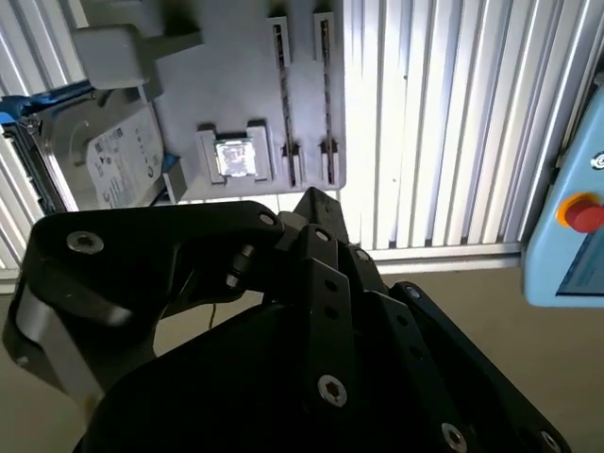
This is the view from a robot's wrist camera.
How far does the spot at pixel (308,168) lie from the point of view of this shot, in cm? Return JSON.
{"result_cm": 36.2}
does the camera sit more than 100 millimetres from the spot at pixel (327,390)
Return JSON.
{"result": false}
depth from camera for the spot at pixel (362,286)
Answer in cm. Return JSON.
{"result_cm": 10.9}
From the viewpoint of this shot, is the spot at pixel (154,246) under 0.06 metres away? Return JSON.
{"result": false}
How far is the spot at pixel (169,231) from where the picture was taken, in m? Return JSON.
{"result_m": 0.089}
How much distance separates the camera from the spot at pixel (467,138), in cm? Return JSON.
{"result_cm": 35.3}
